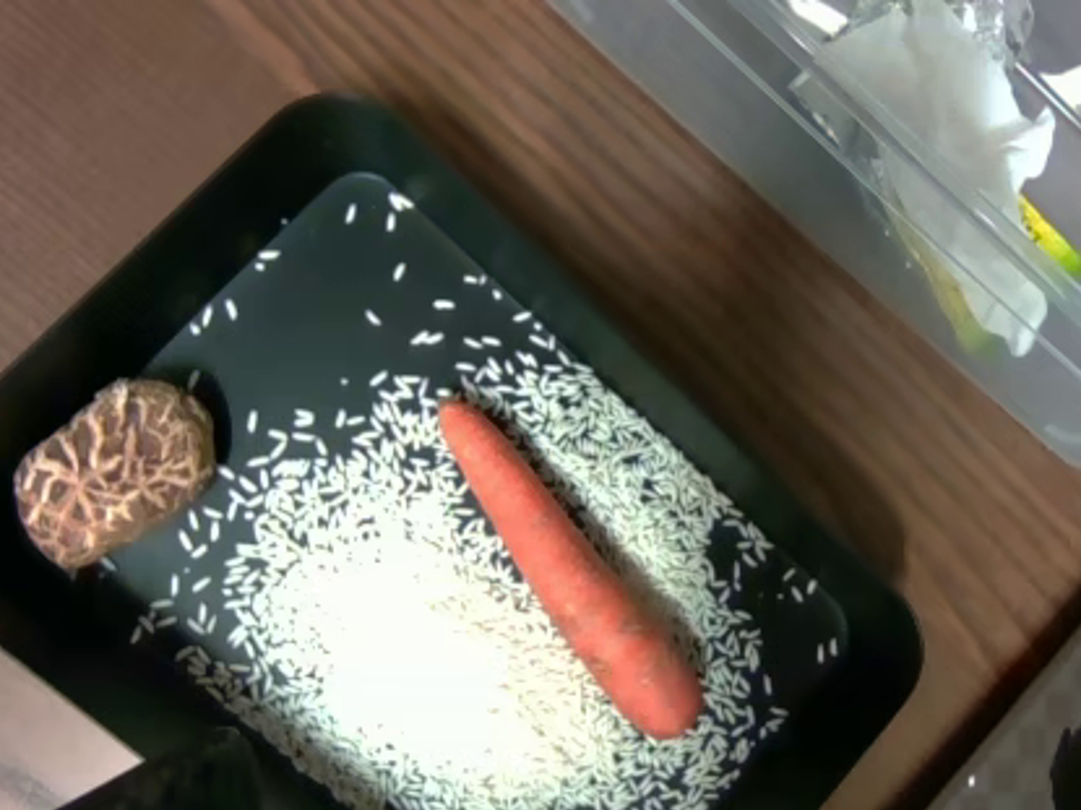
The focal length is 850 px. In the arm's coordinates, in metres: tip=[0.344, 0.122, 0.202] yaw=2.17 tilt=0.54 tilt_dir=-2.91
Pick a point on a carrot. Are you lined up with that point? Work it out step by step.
Carrot: at (621, 642)
Going straight down, the gripper lands at: (531, 593)
Gap right in the picture ≈ 0.029 m
Gap up in the picture ≈ -0.015 m
Picture right, in the arm's axes = (cos(yaw), sin(yaw)) = (cos(2.17), sin(2.17)) = (-0.564, 0.826)
Picture up, in the arm's axes = (-sin(yaw), cos(yaw)) = (-0.826, -0.564)
Move = gap right × picture right + gap up × picture up = 0.029 × (-0.564, 0.826) + (-0.015) × (-0.826, -0.564) = (-0.004, 0.032) m
Goal = tip + move = (0.344, 0.122) + (-0.004, 0.032) = (0.340, 0.154) m
Distance to move = √((-0.004)² + 0.032²) = 0.032 m
Lined up (within 0.02 m)? 0.032 ≥ 0.02, so no
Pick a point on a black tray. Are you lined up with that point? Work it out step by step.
Black tray: at (56, 615)
Going straight down, the gripper lands at: (531, 593)
Gap right in the picture ≈ -0.149 m
Gap up in the picture ≈ -0.009 m
Picture right, in the arm's axes = (cos(yaw), sin(yaw)) = (cos(2.17), sin(2.17)) = (-0.564, 0.826)
Picture up, in the arm's axes = (-sin(yaw), cos(yaw)) = (-0.826, -0.564)
Move = gap right × picture right + gap up × picture up = -0.149 × (-0.564, 0.826) + (-0.009) × (-0.826, -0.564) = (0.091, -0.118) m
Goal = tip + move = (0.344, 0.122) + (0.091, -0.118) = (0.435, 0.004) m
Distance to move = √(0.091² + (-0.118)²) = 0.149 m
Lined up (within 0.02 m)? 0.149 ≥ 0.02, so no
